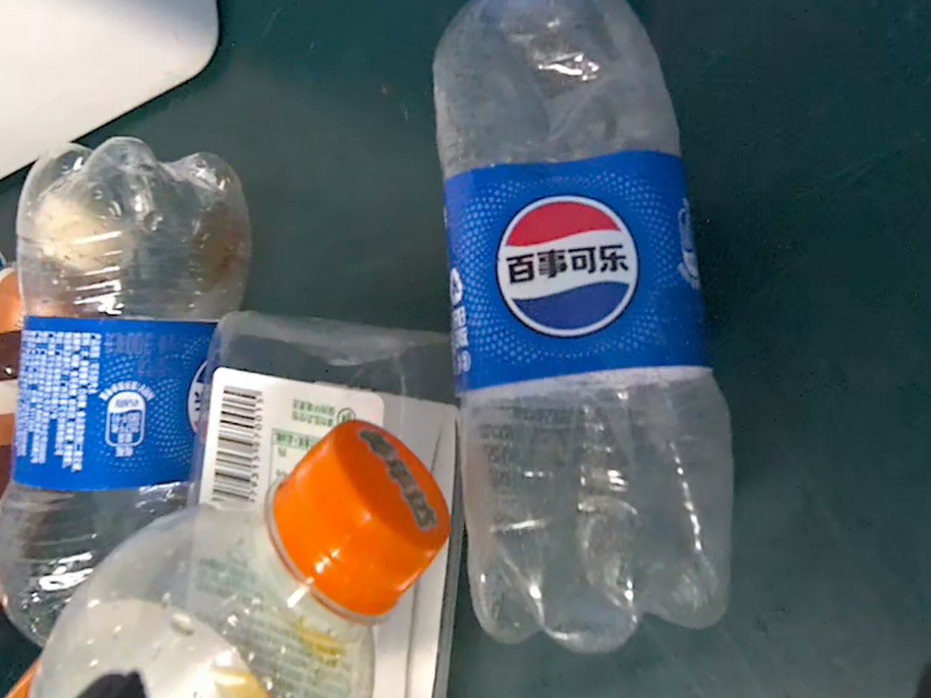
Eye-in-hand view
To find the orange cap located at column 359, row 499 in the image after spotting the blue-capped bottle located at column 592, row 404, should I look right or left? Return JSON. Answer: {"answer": "left"}
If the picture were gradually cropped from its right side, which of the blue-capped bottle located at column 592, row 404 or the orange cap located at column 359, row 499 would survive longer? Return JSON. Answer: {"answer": "the orange cap"}
